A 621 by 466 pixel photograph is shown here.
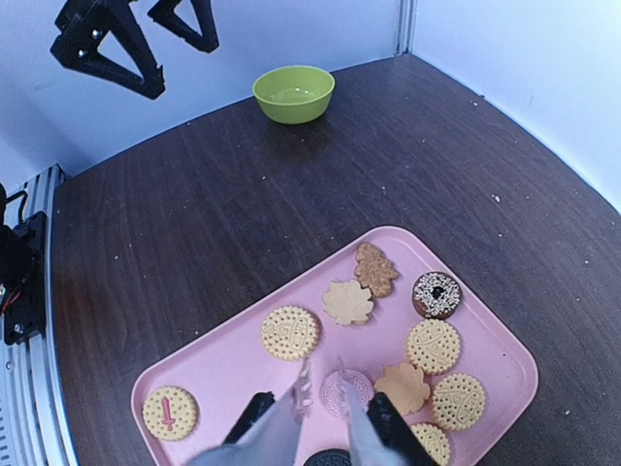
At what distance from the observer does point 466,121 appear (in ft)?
1.462

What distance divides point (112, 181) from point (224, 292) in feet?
0.858

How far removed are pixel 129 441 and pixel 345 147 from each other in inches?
15.96

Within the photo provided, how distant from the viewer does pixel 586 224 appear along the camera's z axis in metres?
0.326

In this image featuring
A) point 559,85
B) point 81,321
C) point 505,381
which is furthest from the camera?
point 559,85

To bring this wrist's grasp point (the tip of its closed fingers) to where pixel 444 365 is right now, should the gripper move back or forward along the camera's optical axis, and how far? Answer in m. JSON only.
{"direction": "forward", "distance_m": 0.144}

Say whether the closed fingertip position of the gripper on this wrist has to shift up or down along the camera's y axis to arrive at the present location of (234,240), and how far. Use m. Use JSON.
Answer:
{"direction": "up", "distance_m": 0.044}

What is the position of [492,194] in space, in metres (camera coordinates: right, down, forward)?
(0.215, -0.043, 0.359)

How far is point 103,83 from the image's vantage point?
40.2 cm

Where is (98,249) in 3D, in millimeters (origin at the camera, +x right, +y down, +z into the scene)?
(-260, 22, 336)

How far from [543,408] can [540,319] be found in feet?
0.288

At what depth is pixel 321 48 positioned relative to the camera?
55.4cm

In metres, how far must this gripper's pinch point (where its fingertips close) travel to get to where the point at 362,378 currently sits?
0.167

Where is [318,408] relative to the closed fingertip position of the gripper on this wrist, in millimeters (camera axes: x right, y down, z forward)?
(1, 85, 141)

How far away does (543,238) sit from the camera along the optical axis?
0.318 m

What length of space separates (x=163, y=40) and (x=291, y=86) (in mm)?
215

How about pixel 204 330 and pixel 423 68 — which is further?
pixel 423 68

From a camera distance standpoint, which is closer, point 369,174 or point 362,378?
point 362,378

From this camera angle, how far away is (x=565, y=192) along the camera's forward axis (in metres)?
0.358

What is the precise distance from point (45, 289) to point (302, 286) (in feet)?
1.038

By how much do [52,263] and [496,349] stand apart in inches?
19.86

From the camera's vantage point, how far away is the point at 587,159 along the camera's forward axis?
37.3cm

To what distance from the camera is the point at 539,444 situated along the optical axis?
0.640ft

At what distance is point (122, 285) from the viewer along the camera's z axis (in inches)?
12.05

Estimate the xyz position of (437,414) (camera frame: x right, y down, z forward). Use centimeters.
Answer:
(9.4, 14.1, 21.5)

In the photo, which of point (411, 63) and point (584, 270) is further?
point (411, 63)

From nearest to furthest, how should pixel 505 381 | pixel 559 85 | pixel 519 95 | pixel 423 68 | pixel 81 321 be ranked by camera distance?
pixel 505 381, pixel 81 321, pixel 559 85, pixel 519 95, pixel 423 68
